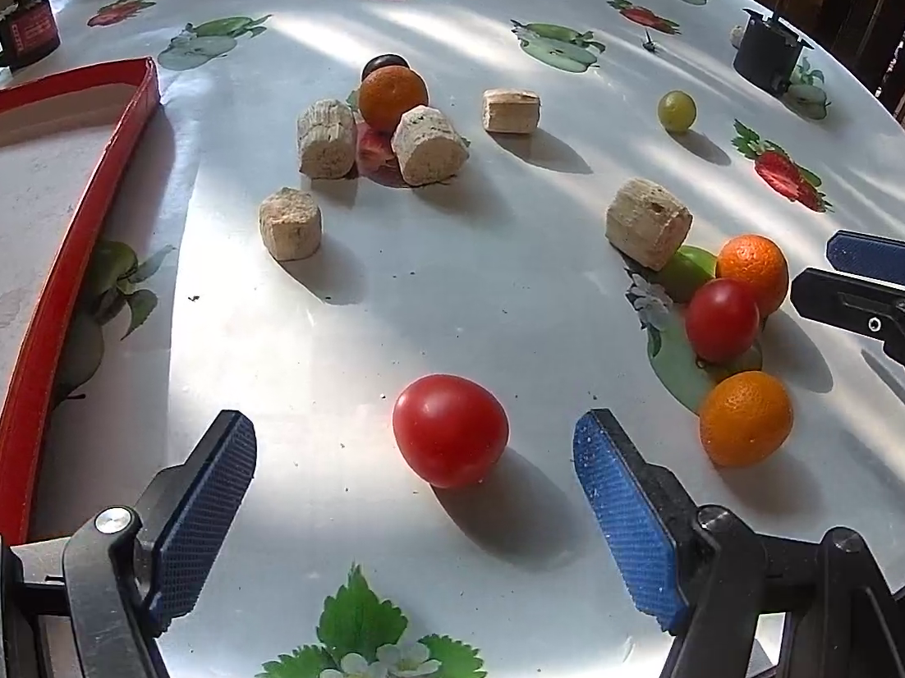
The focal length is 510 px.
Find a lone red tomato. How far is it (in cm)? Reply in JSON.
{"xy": [449, 429], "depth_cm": 13.0}
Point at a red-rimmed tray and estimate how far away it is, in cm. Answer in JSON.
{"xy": [53, 269], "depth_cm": 14.3}
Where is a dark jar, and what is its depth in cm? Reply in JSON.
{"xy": [25, 31], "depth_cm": 30.6}
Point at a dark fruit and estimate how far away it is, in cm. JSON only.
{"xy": [385, 61], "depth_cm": 26.4}
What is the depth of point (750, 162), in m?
0.27
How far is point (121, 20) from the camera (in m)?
0.37
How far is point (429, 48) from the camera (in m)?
0.33
